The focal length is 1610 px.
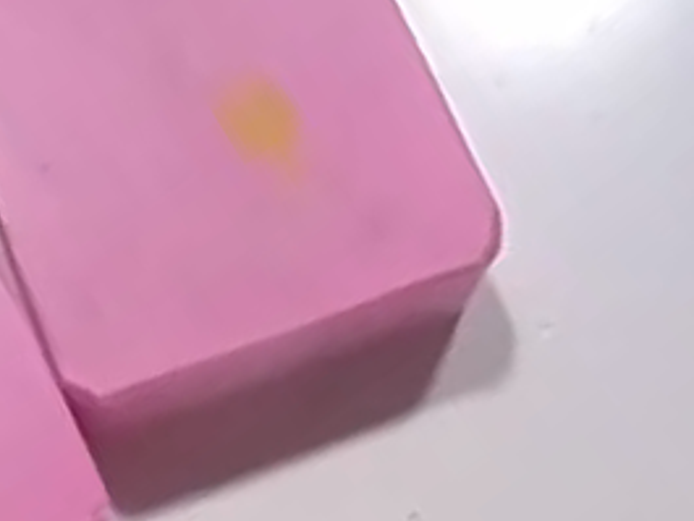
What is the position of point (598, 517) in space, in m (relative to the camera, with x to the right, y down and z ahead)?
(0.030, 0.031, 0.198)

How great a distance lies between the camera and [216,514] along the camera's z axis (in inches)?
7.33

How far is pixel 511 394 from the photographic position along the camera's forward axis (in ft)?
0.651

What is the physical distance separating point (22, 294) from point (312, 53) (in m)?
0.046

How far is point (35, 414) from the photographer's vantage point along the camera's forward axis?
0.169 m

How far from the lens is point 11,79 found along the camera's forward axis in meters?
0.181

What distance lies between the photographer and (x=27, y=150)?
0.586 ft

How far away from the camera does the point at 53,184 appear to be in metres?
0.178

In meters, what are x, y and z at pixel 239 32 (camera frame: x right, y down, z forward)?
(-0.013, -0.027, 0.190)

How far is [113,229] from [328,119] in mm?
29

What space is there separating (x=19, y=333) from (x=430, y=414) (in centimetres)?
5.2

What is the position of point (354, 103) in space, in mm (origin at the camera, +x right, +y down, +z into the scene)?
(1, -18, 189)

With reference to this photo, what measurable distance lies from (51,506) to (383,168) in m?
0.054

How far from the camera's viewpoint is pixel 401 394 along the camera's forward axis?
19.5 centimetres

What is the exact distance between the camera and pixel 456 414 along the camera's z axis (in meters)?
0.195

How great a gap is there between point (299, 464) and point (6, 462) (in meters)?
0.038

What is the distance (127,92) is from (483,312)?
51 mm

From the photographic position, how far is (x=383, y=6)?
0.193 metres
